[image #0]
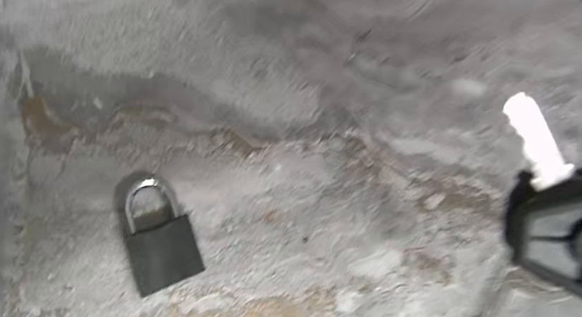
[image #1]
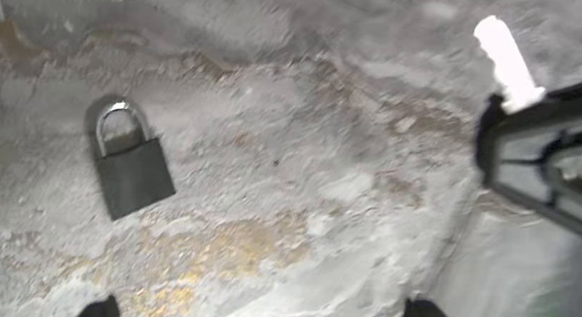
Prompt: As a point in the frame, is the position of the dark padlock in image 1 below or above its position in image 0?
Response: above

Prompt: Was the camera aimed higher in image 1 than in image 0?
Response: no

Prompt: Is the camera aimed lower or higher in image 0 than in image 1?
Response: higher

